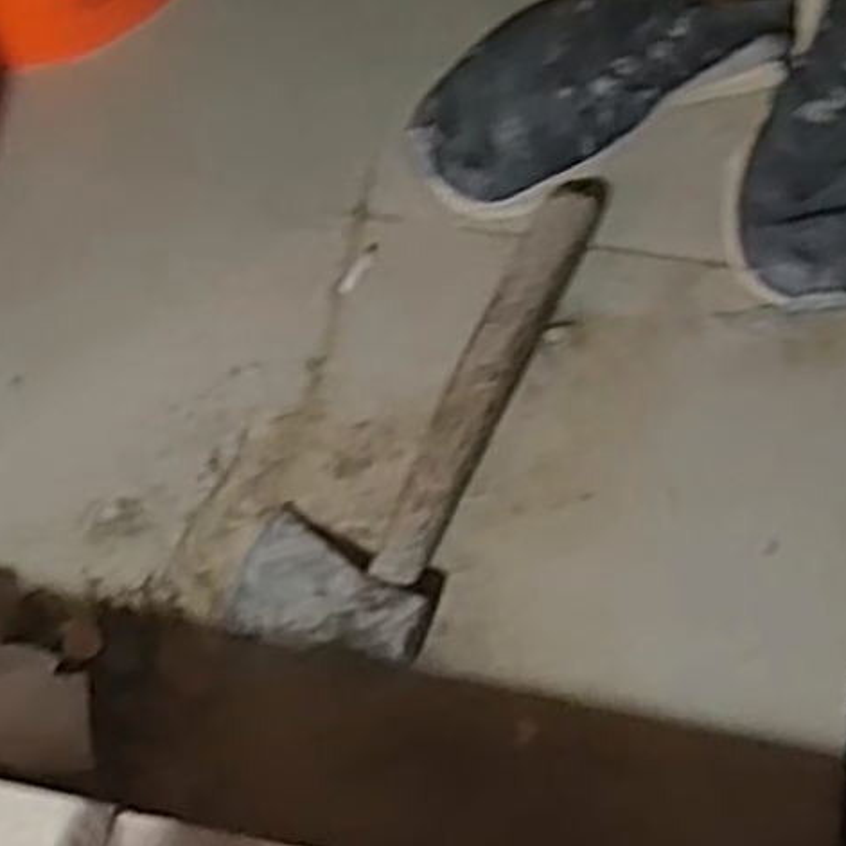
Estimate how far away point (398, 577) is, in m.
0.707
